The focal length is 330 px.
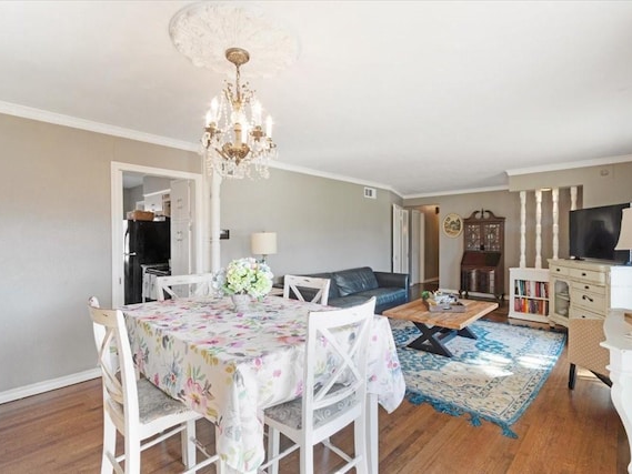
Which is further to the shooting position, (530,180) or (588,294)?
(530,180)

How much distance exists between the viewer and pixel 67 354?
121 inches

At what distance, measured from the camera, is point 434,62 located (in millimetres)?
2049

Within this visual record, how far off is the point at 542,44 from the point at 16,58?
3118 millimetres

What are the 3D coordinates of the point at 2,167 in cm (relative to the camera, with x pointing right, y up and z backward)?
(-255, 57, -276)

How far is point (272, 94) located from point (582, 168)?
4.72 m

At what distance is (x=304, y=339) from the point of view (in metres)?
1.59

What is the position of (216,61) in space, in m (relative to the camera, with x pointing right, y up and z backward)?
(-0.59, 1.04, -1.98)

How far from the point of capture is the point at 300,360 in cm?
147

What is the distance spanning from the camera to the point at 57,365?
119 inches

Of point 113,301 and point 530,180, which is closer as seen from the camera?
point 113,301

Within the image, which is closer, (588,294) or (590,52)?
(590,52)

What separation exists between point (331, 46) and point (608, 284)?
152 inches

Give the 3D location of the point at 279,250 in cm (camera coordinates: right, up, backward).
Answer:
(-54, -20, -493)

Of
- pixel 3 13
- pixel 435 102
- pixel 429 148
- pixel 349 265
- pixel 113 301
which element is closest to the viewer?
pixel 3 13

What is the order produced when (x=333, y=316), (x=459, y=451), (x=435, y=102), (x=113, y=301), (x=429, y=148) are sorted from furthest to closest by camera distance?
(x=429, y=148) > (x=113, y=301) > (x=435, y=102) > (x=459, y=451) > (x=333, y=316)

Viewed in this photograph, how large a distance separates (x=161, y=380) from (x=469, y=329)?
396cm

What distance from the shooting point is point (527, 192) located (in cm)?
587

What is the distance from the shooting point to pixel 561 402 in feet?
8.53

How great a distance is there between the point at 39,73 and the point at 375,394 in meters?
2.96

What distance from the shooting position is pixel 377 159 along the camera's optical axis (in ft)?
15.3

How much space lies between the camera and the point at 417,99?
102 inches

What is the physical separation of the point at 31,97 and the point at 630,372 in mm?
4187
